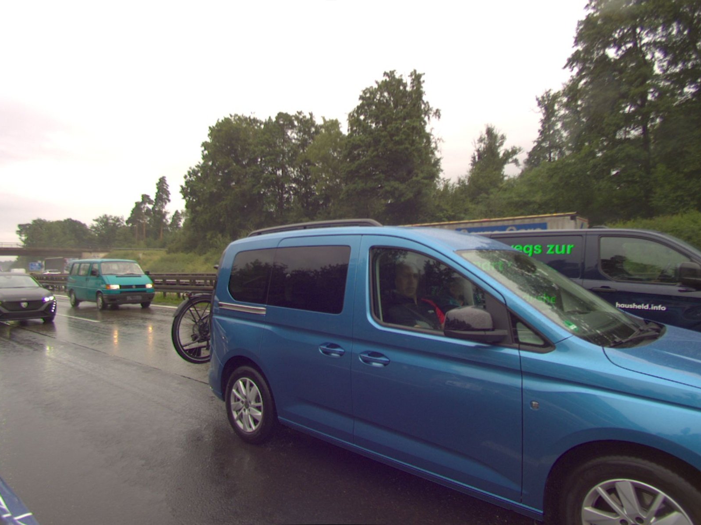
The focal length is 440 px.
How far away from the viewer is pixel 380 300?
134 inches

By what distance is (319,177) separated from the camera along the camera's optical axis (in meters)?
59.2

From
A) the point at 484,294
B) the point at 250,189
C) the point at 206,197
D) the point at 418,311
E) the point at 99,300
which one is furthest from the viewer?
the point at 206,197

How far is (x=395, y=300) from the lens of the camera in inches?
136

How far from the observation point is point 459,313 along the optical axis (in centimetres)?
391

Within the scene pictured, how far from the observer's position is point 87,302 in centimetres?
1638

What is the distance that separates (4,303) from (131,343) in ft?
17.7

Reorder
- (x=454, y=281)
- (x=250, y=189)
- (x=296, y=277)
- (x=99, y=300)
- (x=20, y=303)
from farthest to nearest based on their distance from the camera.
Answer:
(x=250, y=189) > (x=99, y=300) > (x=20, y=303) > (x=296, y=277) > (x=454, y=281)

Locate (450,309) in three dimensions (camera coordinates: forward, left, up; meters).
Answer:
(3.93, -0.89, -0.41)

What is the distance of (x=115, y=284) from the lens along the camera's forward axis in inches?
630

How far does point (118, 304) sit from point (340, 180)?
159 ft

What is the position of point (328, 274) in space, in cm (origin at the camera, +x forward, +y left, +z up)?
(313, 15, -8)

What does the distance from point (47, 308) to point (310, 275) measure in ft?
39.5

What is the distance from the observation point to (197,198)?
3073 inches

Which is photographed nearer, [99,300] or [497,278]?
[497,278]

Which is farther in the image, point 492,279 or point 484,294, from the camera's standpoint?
point 492,279

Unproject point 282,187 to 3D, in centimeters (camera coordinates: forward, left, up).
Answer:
(7337, 1138, 1244)

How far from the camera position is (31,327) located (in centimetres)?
1149

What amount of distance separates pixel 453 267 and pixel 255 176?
69.0m

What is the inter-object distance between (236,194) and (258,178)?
15.2ft

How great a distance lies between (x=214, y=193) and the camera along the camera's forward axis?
7184 centimetres

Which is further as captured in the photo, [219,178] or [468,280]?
[219,178]

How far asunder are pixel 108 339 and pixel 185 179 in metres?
68.3
